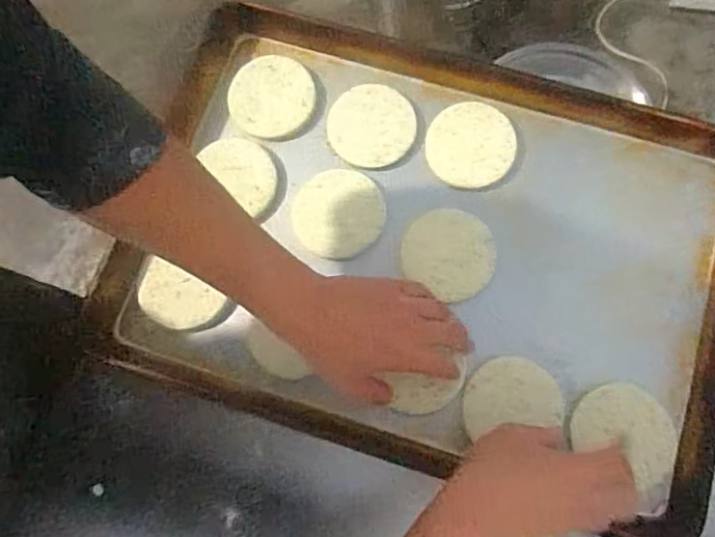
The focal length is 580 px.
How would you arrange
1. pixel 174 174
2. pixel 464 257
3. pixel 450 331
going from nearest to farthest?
pixel 174 174, pixel 450 331, pixel 464 257

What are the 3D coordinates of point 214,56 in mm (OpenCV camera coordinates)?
(-160, -240, 657)

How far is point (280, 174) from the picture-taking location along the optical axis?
65.7 cm

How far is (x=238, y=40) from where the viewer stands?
0.65 metres

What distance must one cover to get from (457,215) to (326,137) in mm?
174

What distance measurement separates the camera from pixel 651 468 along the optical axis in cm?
52.6

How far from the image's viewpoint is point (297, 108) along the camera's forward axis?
25.89 inches

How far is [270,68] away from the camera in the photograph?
0.66m

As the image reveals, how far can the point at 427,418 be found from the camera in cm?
57.5

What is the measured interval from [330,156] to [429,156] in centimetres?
11.3

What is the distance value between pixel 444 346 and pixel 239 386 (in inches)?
8.71

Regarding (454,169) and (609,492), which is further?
(454,169)

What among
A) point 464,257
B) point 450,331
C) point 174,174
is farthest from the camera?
point 464,257

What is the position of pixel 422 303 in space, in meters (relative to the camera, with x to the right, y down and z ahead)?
(0.061, 0.032, 0.535)

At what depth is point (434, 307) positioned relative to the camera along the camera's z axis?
1.770 ft

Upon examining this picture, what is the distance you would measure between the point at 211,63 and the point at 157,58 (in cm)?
5.7

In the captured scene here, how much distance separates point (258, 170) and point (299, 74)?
120 mm

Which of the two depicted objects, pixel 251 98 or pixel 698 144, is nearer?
pixel 698 144

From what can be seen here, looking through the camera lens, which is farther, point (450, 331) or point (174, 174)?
point (450, 331)

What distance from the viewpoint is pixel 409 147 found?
636 mm

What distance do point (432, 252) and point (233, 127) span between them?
0.869 feet

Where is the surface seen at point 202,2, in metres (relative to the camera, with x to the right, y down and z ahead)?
(-0.160, -0.277, 0.600)

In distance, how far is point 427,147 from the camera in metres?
0.63
